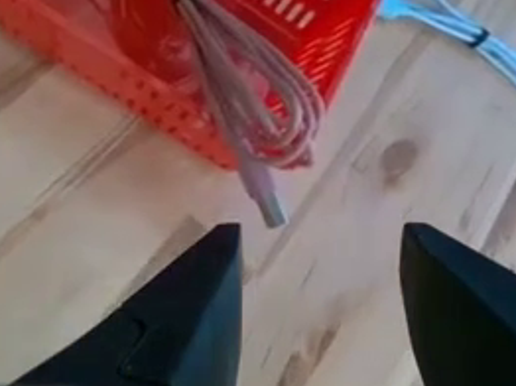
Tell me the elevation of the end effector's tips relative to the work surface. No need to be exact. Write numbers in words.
seventeen centimetres
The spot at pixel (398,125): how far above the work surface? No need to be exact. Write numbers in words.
zero centimetres
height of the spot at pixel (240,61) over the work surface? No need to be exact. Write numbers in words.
seven centimetres
